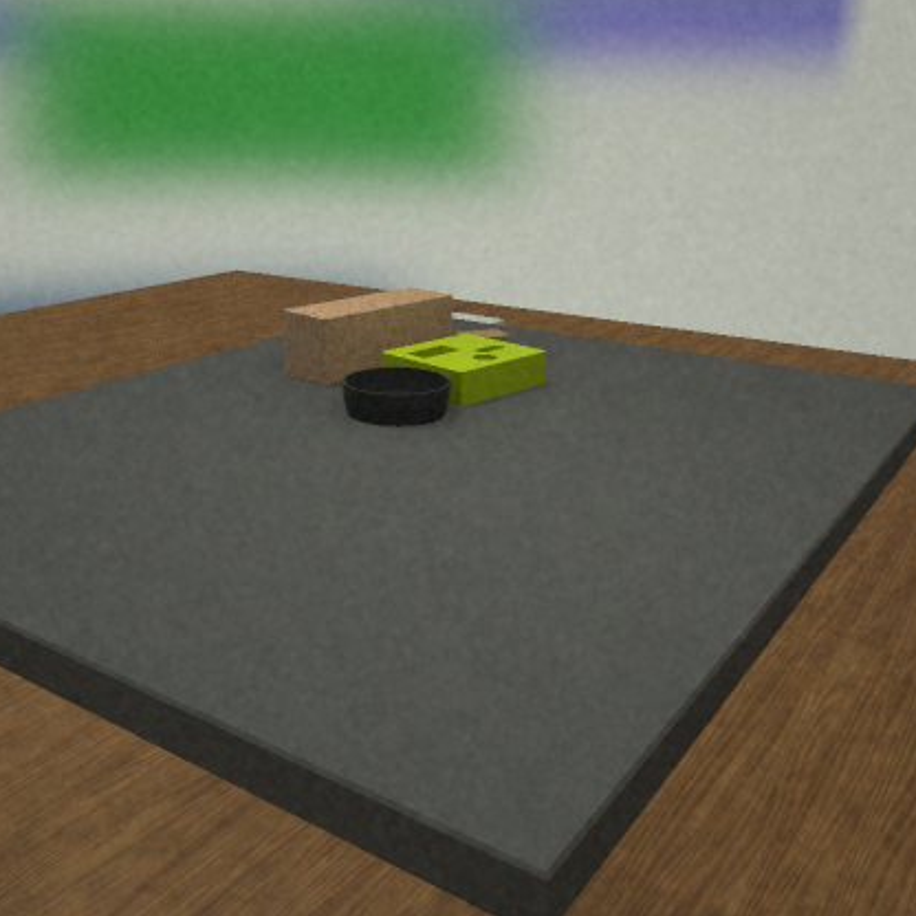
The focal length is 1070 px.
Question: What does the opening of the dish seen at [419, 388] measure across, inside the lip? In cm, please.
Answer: 8.8

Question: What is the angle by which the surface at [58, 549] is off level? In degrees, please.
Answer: 0

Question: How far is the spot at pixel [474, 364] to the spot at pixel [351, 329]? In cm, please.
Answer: 12.8

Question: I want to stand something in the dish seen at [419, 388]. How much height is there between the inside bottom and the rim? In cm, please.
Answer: 2.1

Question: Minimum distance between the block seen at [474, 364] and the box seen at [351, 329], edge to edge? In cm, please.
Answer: 2.9

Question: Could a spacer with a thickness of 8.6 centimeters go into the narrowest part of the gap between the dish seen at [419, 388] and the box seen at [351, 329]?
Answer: no

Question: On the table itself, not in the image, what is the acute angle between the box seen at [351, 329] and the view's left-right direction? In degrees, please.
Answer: 49

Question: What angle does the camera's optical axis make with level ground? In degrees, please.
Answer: 19

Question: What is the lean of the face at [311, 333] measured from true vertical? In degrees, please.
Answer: 0

